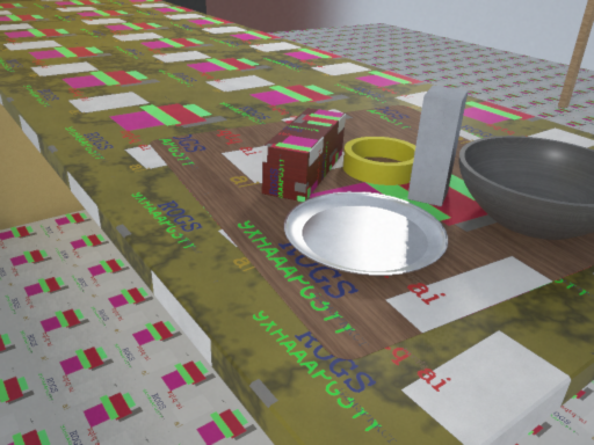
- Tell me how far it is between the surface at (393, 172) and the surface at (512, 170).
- 0.13m.
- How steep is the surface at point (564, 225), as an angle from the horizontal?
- 57°.
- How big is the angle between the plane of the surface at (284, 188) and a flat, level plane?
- 90°.
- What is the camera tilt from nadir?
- 61°.
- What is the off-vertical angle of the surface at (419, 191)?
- 0°.
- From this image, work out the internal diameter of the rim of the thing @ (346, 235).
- 0.15m.
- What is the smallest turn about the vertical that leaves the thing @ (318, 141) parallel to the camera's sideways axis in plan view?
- 70°.
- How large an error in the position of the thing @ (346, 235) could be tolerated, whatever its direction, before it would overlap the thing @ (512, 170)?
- 0.04m.
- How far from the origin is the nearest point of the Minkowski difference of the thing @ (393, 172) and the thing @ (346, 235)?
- 0.05m.
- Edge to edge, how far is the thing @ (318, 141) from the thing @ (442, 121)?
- 0.10m.
